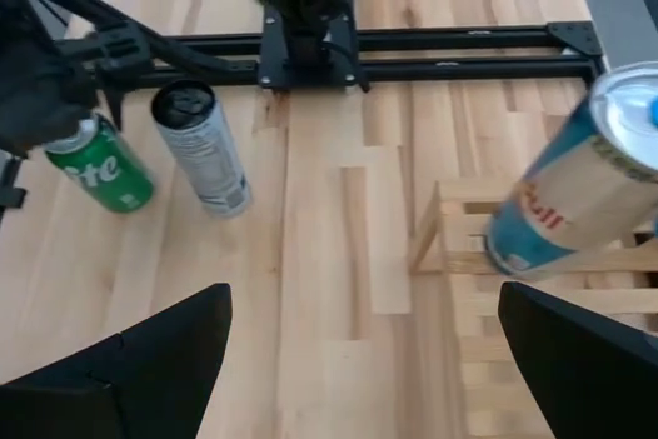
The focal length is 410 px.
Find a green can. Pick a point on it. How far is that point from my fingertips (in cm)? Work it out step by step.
Where the fingertips would meet: at (372, 297), depth ≈ 10.9 cm
Green can: at (91, 155), depth ≈ 37.5 cm
Ahead = object depth − fingertip depth = 37.5 − 10.9 = 26.6 cm
Right of the fingertips ≈ -23.3 cm
Down from the fingertips ≈ -8.5 cm
Total distance = √(ahead² + right² + down²) = √(26.6² + (-23.3)² + (-8.5)²) = 36.4 cm
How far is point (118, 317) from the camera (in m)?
0.42
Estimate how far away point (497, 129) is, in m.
0.50
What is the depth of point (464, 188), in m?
0.28
